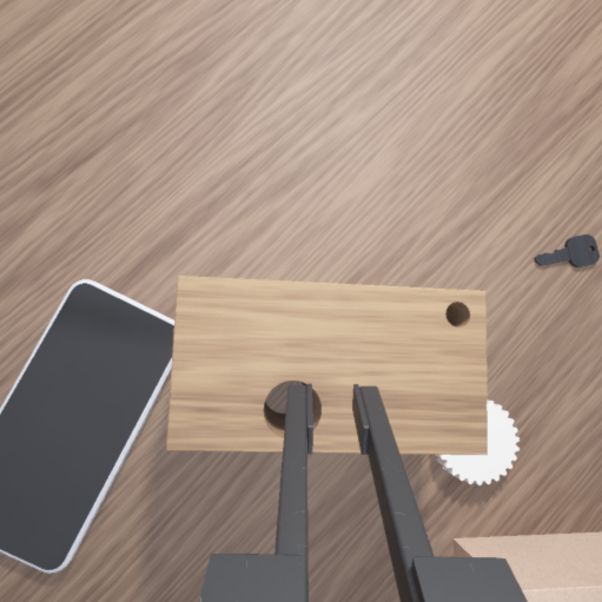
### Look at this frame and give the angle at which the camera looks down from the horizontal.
Approximately 81°

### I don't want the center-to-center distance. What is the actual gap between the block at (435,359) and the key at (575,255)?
Approximately 8.0 cm

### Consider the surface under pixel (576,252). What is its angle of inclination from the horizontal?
Approximately 1°

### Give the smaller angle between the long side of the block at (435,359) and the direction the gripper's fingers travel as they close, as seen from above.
Approximately 1°

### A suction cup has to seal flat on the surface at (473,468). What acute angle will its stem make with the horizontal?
Approximately 90°

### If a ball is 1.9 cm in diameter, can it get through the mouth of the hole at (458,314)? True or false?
False

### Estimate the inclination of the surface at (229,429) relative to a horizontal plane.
Approximately 0°

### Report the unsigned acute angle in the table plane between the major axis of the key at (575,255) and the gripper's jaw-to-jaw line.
Approximately 12°

